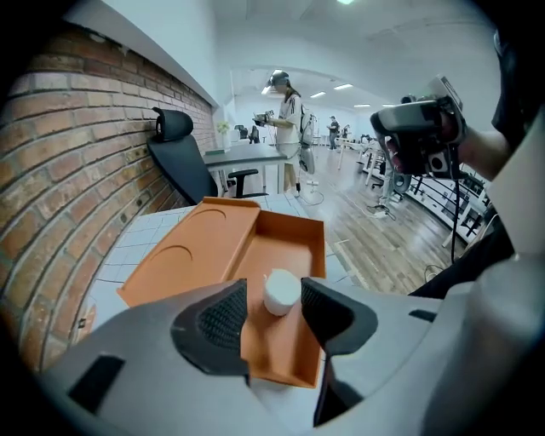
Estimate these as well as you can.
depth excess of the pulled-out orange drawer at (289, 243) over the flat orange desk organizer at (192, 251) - 0.094 m
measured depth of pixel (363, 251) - 1.118 m
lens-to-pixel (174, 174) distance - 0.470 m
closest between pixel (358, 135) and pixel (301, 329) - pixel (301, 329)
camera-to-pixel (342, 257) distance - 1.090 m
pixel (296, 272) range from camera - 0.211 m
